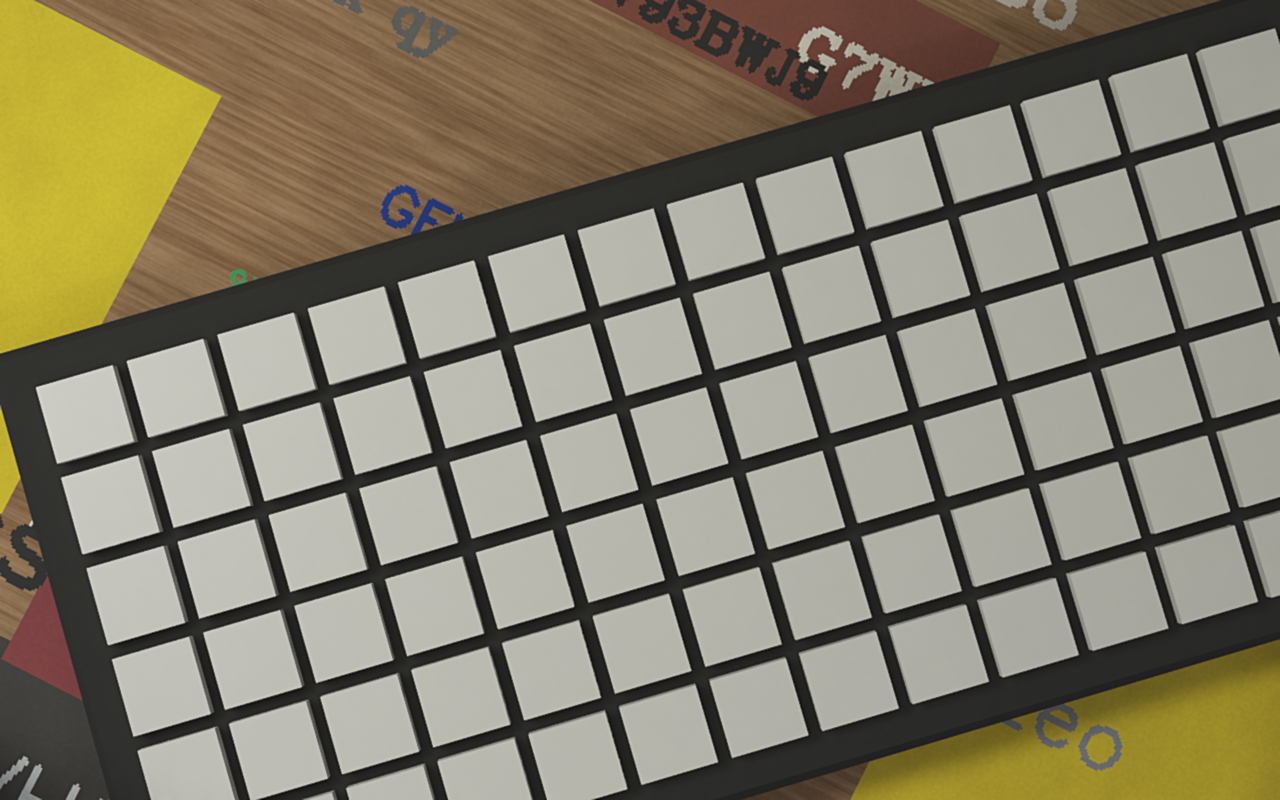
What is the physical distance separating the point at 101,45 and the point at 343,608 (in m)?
0.132

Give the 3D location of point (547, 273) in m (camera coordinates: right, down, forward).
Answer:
(-0.019, -0.026, 0.360)

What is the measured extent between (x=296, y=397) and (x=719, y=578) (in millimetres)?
94

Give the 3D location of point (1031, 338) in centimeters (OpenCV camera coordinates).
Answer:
(8.0, -1.3, 36.0)

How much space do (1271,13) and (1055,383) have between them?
90 mm

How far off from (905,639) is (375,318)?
125 mm

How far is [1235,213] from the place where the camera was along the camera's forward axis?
0.362m

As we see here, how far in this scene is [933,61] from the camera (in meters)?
0.380

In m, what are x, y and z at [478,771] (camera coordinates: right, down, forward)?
(-0.032, 0.075, 0.355)

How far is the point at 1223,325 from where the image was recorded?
36.4 cm

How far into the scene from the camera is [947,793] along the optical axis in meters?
0.373

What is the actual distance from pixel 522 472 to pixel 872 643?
7.9cm

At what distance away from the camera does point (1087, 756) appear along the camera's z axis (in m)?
0.374

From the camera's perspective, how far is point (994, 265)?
36.1cm

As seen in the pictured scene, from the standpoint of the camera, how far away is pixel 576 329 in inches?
14.15

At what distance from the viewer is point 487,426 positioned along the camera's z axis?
35.8cm

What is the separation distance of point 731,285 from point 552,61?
6.4 cm

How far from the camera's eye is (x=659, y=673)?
35.7 cm
